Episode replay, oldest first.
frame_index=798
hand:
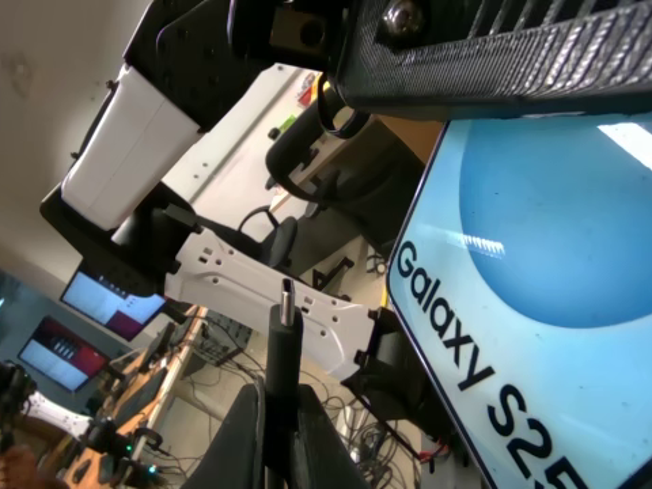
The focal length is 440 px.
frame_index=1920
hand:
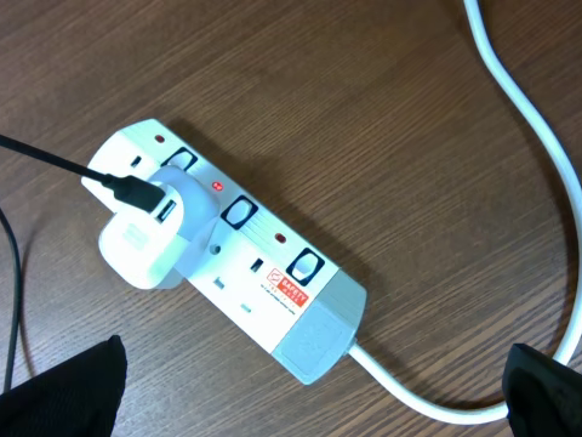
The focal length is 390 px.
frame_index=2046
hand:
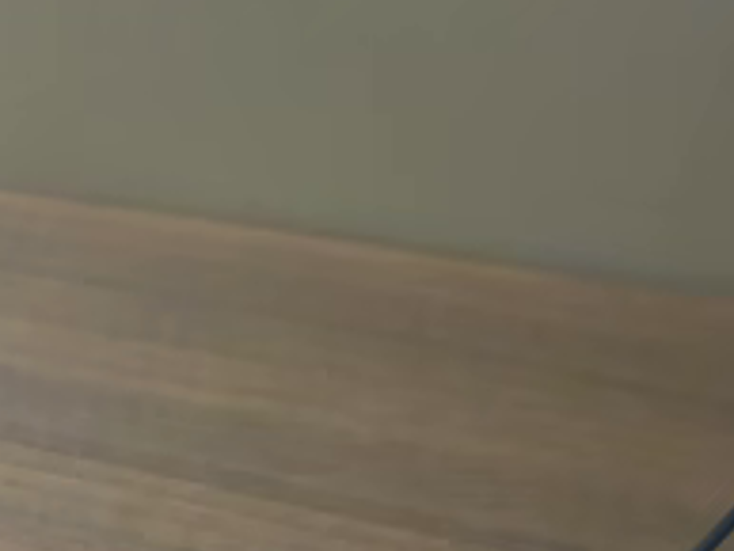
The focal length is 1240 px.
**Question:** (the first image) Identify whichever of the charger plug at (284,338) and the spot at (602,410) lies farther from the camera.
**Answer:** charger plug at (284,338)

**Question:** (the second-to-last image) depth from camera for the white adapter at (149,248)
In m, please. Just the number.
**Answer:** 0.217

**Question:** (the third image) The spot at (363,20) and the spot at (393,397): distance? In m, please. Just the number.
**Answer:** 0.198

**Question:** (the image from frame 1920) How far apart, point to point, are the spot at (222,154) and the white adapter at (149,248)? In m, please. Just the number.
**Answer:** 0.093

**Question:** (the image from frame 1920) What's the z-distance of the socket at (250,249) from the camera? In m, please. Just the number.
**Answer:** 0.242

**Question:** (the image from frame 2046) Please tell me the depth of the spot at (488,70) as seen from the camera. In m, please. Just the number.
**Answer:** 0.604

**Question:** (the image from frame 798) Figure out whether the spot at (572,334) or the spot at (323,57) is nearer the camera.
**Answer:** spot at (572,334)

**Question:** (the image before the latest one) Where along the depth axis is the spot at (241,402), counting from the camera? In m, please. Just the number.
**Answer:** 0.254

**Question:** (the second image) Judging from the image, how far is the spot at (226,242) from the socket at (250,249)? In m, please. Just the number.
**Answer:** 0.016

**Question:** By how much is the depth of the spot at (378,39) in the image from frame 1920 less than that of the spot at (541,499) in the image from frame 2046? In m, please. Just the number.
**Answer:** 0.181

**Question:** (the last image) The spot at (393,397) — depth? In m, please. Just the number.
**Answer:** 0.505

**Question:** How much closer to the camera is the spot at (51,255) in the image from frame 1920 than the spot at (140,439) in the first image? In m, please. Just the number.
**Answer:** 0.991

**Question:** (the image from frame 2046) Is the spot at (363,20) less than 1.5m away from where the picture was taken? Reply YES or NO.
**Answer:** YES

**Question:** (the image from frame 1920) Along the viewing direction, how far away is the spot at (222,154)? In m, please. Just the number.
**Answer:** 0.281

